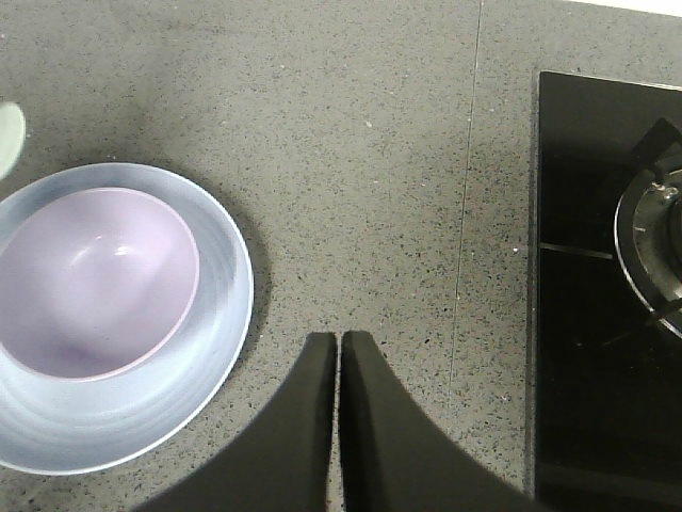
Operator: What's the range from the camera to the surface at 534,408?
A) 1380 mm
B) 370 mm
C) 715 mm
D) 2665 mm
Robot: B)
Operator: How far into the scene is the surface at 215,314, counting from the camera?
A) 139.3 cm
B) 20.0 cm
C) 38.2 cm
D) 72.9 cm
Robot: C)
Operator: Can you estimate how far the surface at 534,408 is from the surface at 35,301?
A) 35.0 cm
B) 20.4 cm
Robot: A)
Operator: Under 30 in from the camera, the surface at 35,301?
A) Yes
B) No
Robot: A)
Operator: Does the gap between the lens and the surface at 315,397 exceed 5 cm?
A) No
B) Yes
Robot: B)
